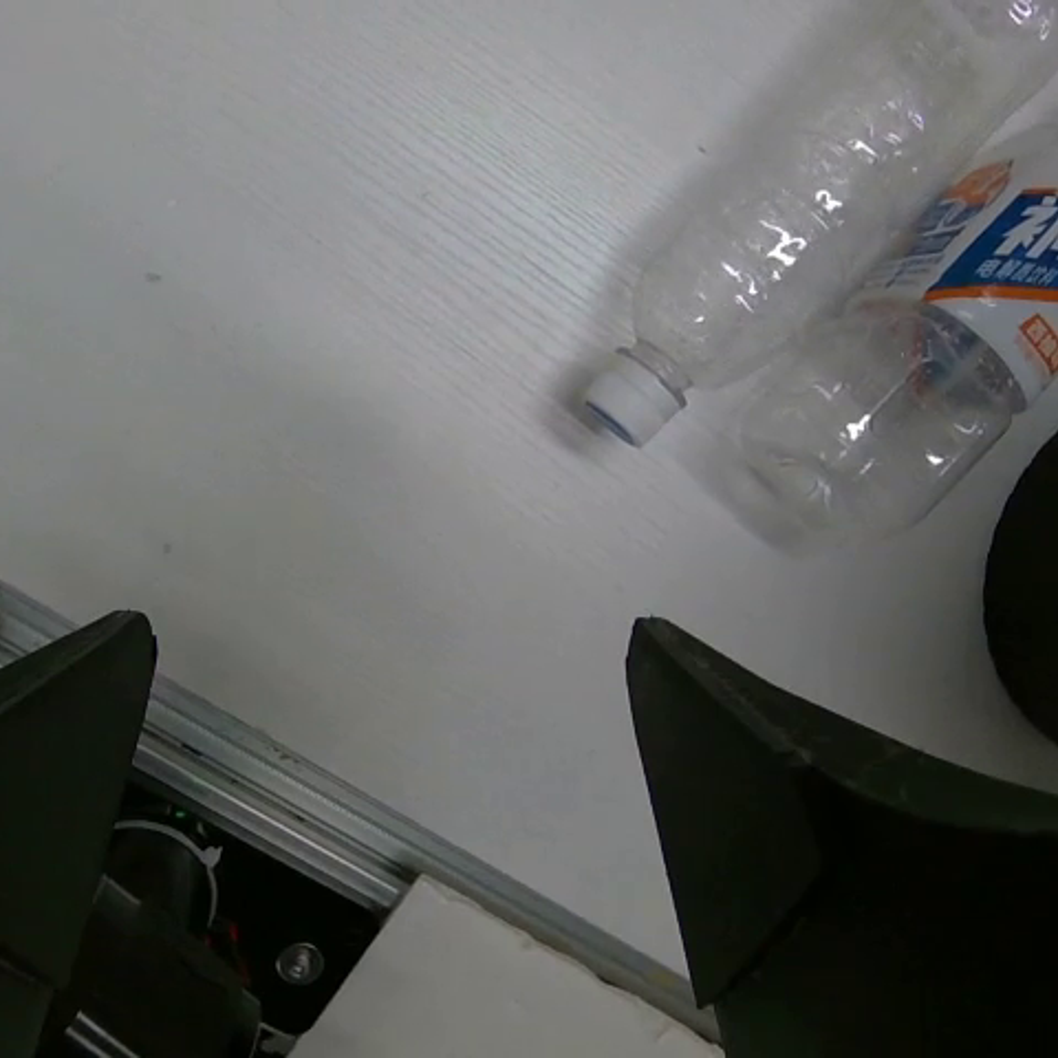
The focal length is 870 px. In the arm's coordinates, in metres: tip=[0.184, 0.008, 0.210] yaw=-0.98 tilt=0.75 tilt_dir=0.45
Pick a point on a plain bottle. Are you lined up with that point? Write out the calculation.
Plain bottle: at (807, 199)
Going straight down, the gripper lands at: (343, 508)
Error right in the picture ≈ 0.173 m
Error up in the picture ≈ 0.118 m
Picture right, in the arm's axes = (cos(yaw), sin(yaw)) = (cos(-0.98), sin(-0.98)) = (0.557, -0.830)
Picture up, in the arm's axes = (-sin(yaw), cos(yaw)) = (0.830, 0.557)
Move = error right × picture right + error up × picture up = 0.173 × (0.557, -0.830) + 0.118 × (0.830, 0.557) = (0.194, -0.078) m
Target = tip + move = (0.184, 0.008) + (0.194, -0.078) = (0.378, -0.070) m
Distance to move = √(0.194² + (-0.078)²) = 0.209 m
Lined up (within 0.02 m)? 0.209 ≥ 0.02, so no
